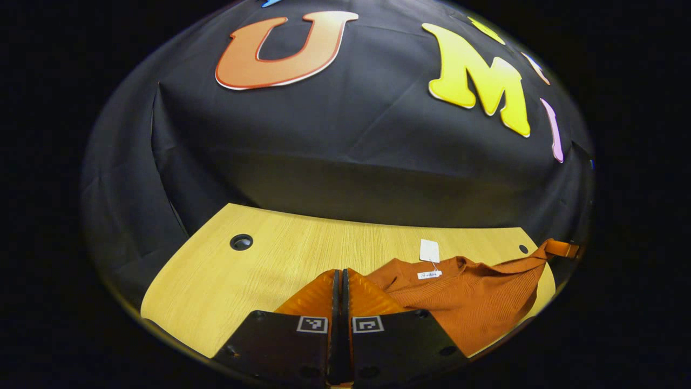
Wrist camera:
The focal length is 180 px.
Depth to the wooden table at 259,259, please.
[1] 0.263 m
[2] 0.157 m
[1] 0.263 m
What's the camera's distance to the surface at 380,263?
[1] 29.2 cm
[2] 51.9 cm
[1] 29.2 cm
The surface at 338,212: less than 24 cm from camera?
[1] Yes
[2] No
[2] No
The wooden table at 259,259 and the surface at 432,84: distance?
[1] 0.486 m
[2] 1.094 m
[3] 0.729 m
[1] 0.486 m
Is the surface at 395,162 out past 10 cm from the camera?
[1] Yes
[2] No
[1] Yes
